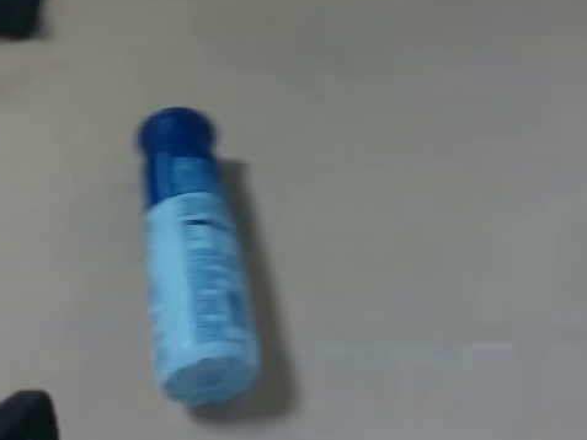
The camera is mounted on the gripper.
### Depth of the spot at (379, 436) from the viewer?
I'd say 35.6 cm.

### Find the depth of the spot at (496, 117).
That's 50.8 cm.

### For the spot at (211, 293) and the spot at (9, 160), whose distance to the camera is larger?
The spot at (9, 160), I'd say.

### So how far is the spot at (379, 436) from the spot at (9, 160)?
It comes to 29.9 cm.

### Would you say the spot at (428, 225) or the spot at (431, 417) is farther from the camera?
The spot at (428, 225), by depth.

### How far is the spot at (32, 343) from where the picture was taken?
39.9 cm.

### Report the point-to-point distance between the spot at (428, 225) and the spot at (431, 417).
Around 12.5 cm.

